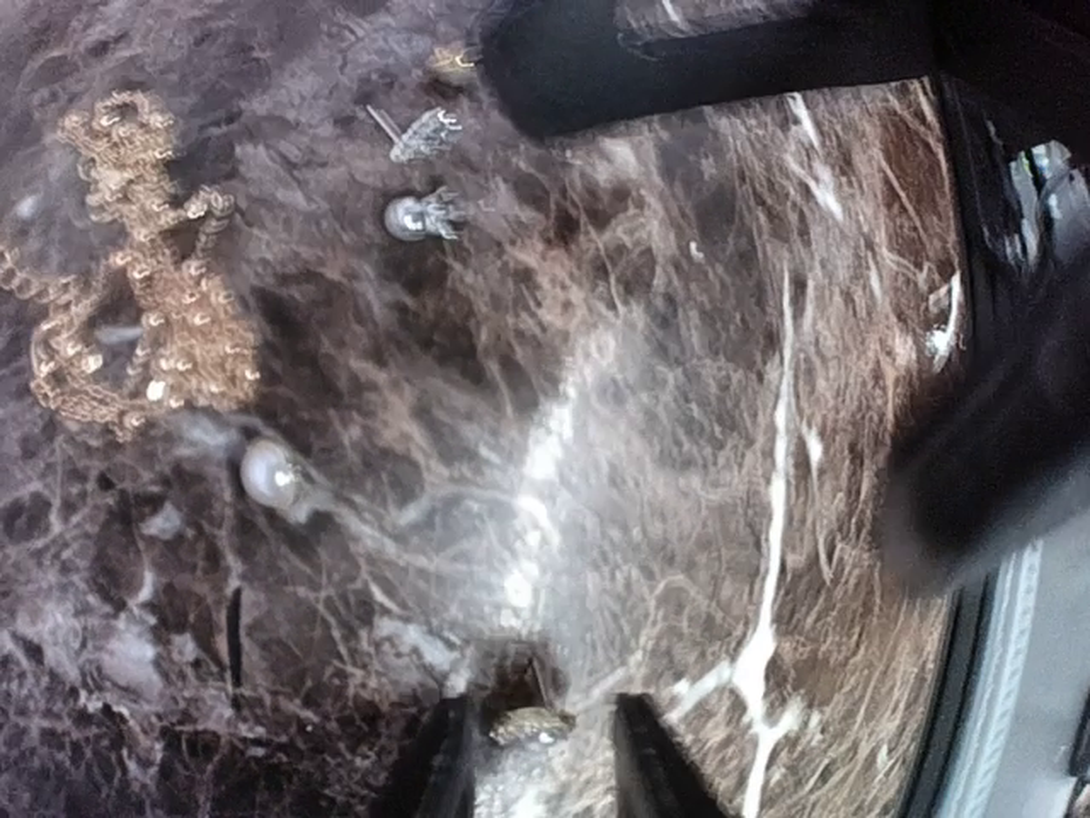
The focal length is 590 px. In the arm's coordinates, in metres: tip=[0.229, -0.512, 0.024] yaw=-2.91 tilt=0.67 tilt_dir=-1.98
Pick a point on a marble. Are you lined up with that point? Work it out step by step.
Marble: at (591, 425)
Spot straight below the gripper: (524, 704)
Error right in the image ≈ 0.016 m
Error up in the image ≈ 0.053 m
Image right, in the arm's axes = (cos(yaw), sin(yaw)) = (cos(-2.91), sin(-2.91)) = (-0.973, -0.230)
Image up, in the arm's axes = (-sin(yaw), cos(yaw)) = (0.230, -0.973)
Move = error right * image right + error up * image up = 0.016 * (-0.973, -0.230) + 0.053 * (0.230, -0.973) = (-0.003, -0.055) m
Goal = tip + move = (0.229, -0.512) + (-0.003, -0.055) = (0.226, -0.567) m
Distance to move = sqrt((-0.003)^2 + (-0.055)^2) = 0.055 m
Lined up (within 0.02 m)? 0.055 >= 0.02, so no
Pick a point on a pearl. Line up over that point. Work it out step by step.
Pearl: at (269, 476)
Spot straight below the gripper: (524, 704)
Error right in the image ≈ -0.043 m
Error up in the image ≈ 0.043 m
Image right, in the arm's axes = (cos(yaw), sin(yaw)) = (cos(-2.91), sin(-2.91)) = (-0.973, -0.230)
Image up, in the arm's axes = (-sin(yaw), cos(yaw)) = (0.230, -0.973)
Move = error right * image right + error up * image up = -0.043 * (-0.973, -0.230) + 0.043 * (0.230, -0.973) = (0.052, -0.032) m
Goal = tip + move = (0.229, -0.512) + (0.052, -0.032) = (0.281, -0.544) m
Distance to move = sqrt(0.052^2 + (-0.032)^2) = 0.061 m
Already lined up (within 0.02 m)? 0.061 >= 0.02, so no
